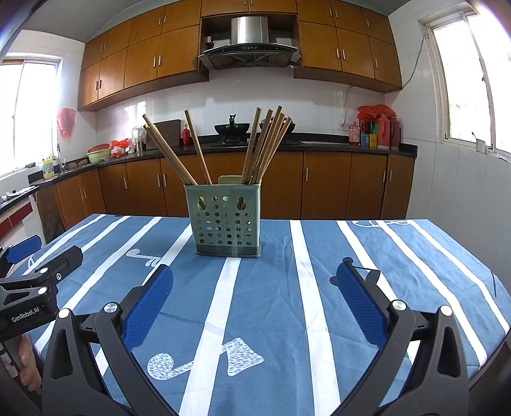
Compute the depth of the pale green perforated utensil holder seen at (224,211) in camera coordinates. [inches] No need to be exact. about 13 in
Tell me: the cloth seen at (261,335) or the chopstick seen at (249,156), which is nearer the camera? the cloth
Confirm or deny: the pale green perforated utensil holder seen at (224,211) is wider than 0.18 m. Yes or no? no
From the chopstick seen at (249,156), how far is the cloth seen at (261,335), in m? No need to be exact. about 0.25 m
